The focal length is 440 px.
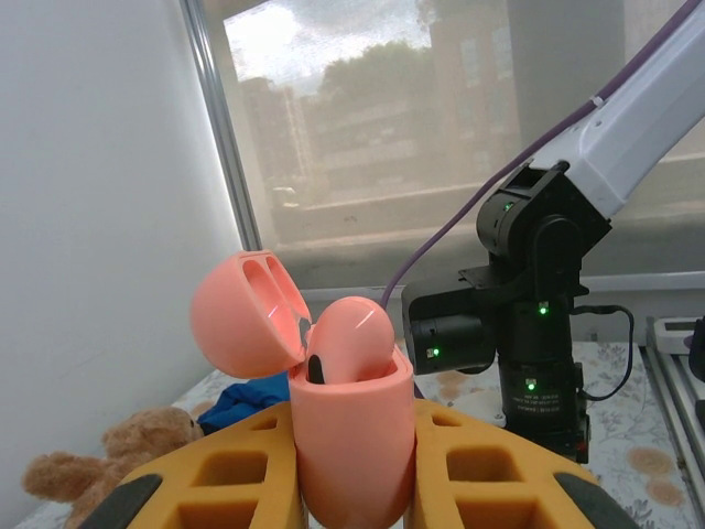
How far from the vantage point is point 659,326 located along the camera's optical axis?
615 mm

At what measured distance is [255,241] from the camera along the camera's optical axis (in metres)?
0.94

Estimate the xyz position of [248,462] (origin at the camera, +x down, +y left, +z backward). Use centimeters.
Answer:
(3.3, 1.6, -7.1)

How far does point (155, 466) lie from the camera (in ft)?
0.22

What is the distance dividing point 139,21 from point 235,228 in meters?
0.42

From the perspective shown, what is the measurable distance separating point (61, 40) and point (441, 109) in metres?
0.61

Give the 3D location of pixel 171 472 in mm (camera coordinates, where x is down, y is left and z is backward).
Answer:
(31, 26, -64)

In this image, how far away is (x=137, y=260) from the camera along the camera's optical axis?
29.15 inches

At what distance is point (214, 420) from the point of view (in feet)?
1.92

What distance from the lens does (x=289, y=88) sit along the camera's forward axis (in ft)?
2.82

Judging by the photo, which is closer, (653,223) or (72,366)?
(72,366)

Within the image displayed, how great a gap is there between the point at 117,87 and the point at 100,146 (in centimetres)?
11.2

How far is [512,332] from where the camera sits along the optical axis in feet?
1.06

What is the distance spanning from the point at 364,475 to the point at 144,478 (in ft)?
0.11

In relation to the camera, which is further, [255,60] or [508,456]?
[255,60]

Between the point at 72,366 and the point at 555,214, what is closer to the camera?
the point at 555,214

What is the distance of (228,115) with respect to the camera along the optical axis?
35.21 inches

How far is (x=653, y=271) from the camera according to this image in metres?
0.70

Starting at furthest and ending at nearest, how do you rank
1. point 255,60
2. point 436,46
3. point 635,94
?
1. point 255,60
2. point 436,46
3. point 635,94

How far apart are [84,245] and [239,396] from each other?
1.096 feet

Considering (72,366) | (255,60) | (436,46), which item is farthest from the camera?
(255,60)

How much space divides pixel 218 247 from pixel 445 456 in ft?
2.93

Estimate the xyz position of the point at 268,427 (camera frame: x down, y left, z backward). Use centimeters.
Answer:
(3.1, 1.5, -8.2)
